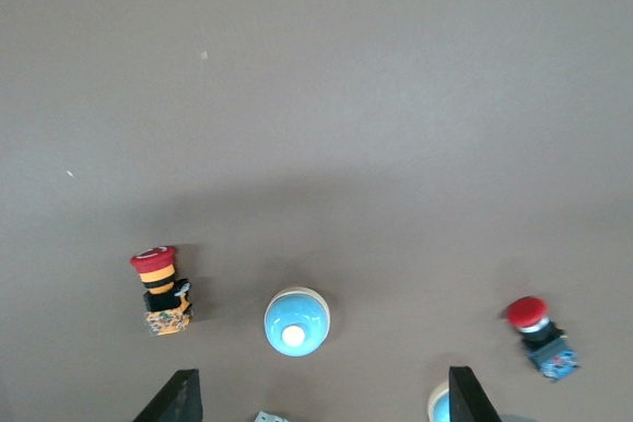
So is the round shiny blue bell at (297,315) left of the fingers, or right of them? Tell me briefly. Left for the round shiny blue bell at (297,315).
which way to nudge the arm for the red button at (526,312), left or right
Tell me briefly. Looks like right.
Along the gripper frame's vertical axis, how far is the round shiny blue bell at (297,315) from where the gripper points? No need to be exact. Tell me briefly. You'd move 2 in down.
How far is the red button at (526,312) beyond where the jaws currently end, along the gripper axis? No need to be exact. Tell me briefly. Something like 9 in.
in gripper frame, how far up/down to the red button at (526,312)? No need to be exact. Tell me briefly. You'd move 2 in down.
